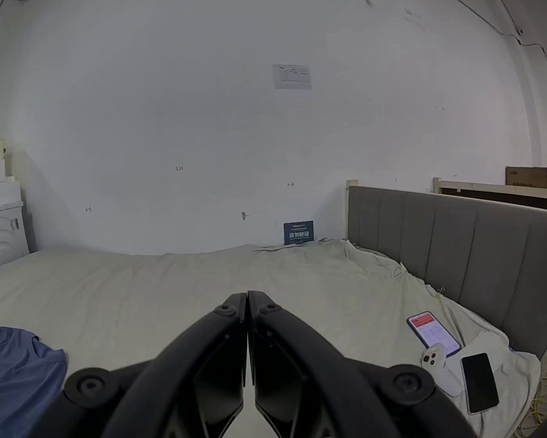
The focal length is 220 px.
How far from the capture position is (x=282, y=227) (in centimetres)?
126.0

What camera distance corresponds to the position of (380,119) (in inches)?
48.94

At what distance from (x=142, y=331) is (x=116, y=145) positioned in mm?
1064

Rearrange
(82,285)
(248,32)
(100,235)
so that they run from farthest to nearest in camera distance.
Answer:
(100,235) → (248,32) → (82,285)

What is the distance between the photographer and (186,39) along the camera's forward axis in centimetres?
95.1

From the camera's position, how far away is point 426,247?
608 millimetres

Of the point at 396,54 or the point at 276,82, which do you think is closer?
the point at 276,82

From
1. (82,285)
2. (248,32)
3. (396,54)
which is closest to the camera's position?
(82,285)

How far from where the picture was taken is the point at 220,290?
72.8 cm

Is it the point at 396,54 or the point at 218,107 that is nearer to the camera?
the point at 218,107

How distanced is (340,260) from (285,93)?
3.056 feet

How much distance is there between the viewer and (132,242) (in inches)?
44.45

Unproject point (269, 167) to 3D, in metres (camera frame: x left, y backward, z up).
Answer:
(0.021, -1.186, 0.280)

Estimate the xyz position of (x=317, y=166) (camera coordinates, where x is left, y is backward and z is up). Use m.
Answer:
(-0.253, -1.230, 0.294)

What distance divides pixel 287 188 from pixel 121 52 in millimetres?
1375

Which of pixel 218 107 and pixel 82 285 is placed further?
pixel 218 107

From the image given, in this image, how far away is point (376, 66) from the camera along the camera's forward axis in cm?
117.2

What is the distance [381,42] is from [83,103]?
209.8 cm

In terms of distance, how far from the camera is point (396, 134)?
128.1 cm

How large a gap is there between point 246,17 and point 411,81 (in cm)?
125.4

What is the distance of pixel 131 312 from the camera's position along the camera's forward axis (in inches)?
21.55

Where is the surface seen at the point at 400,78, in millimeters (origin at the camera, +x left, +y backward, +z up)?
(-954, -1216, 973)

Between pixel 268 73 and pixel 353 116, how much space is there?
1.878 ft
